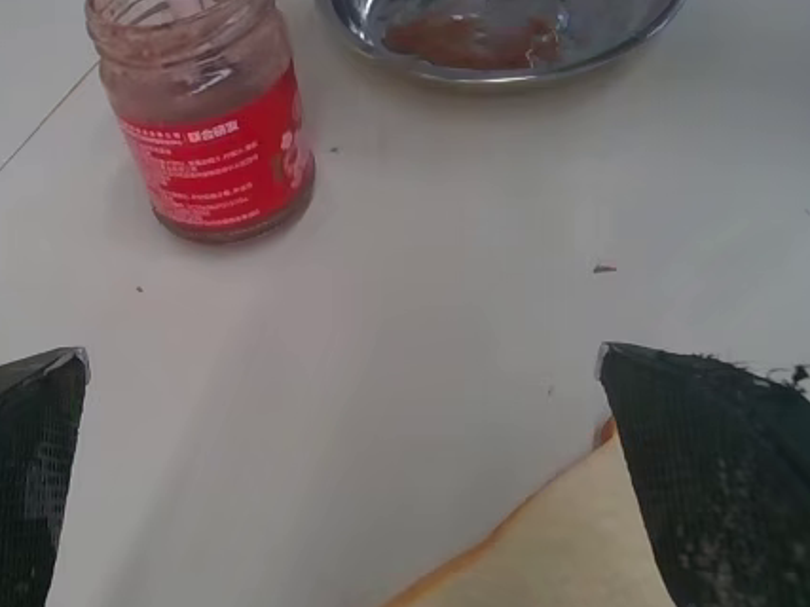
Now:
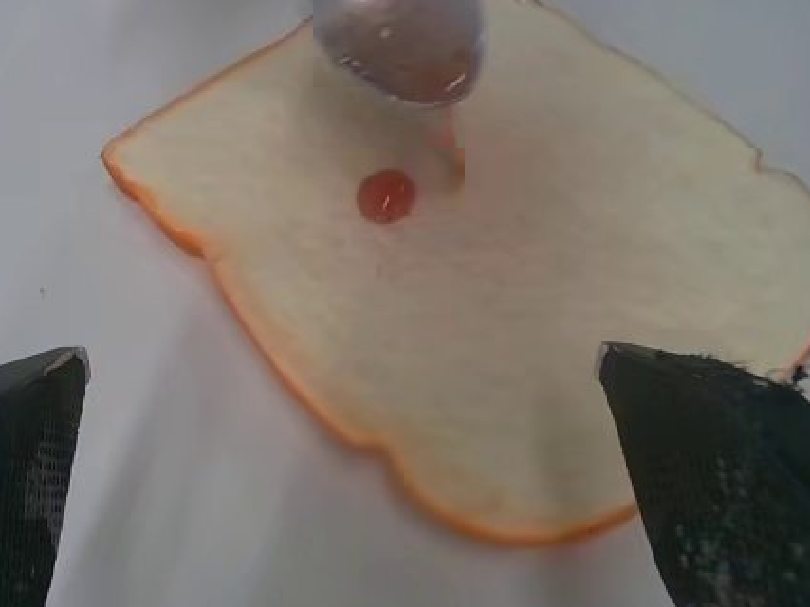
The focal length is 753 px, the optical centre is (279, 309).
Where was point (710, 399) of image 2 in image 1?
on the gripper
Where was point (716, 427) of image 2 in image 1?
on the gripper
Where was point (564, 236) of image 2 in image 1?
out of view
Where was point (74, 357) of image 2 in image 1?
on the gripper
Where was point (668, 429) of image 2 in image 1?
on the gripper
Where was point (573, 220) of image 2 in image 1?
out of view
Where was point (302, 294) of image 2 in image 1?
out of view
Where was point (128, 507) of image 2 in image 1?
out of view
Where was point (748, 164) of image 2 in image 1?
out of view
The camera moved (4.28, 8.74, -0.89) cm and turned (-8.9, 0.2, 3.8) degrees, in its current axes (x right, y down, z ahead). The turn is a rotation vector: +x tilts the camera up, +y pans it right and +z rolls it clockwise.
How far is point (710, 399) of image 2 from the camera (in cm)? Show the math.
In image 1: it moves with the camera, so can't triangulate
Depth ~ 7.7 cm
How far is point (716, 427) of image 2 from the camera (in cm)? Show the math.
In image 1: it moves with the camera, so can't triangulate
Depth ~ 7.5 cm
